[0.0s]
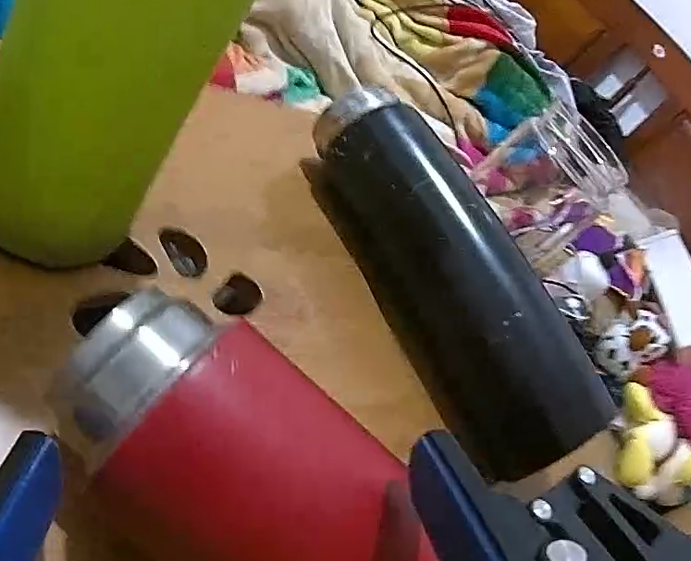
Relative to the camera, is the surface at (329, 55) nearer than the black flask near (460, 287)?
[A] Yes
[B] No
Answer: B
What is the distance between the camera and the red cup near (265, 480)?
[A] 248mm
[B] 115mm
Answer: B
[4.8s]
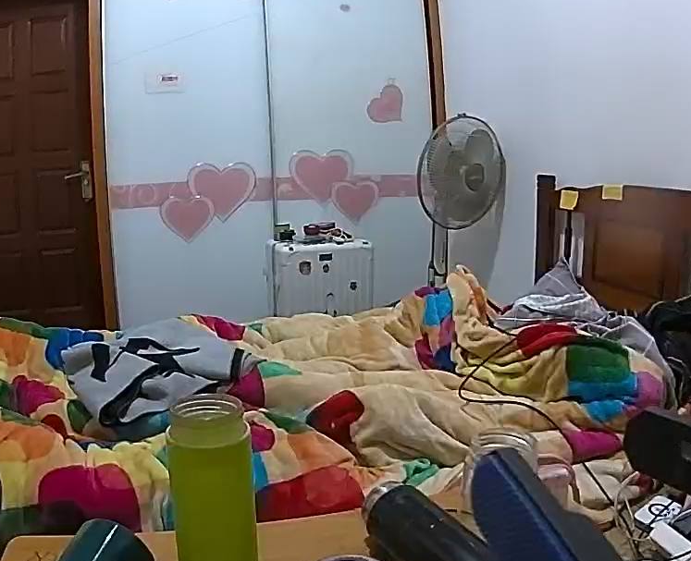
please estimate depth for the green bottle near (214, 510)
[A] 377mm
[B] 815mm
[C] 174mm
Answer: A
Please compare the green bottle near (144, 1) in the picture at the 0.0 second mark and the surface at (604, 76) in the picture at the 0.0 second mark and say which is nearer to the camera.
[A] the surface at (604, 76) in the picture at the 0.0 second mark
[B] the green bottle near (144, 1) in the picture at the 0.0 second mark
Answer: B
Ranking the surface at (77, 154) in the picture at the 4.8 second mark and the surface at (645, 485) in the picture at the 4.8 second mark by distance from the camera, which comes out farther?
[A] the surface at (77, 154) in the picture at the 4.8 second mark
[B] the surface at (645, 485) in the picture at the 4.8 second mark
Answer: A
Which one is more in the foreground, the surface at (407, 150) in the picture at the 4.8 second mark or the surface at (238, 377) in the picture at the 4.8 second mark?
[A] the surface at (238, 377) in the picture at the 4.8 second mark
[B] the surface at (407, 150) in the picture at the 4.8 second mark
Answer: A
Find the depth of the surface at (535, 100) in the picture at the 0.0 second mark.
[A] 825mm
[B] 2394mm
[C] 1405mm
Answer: A
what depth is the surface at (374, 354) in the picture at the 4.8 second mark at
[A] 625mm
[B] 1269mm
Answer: B
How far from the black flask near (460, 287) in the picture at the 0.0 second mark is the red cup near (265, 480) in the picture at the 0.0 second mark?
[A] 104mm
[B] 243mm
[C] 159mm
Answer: C
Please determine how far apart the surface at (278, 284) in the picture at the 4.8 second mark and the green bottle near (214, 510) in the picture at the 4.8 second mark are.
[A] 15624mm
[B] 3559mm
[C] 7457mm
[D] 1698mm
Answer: D
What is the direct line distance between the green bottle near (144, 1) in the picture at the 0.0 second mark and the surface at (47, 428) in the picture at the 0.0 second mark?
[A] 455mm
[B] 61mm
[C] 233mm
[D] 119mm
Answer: D
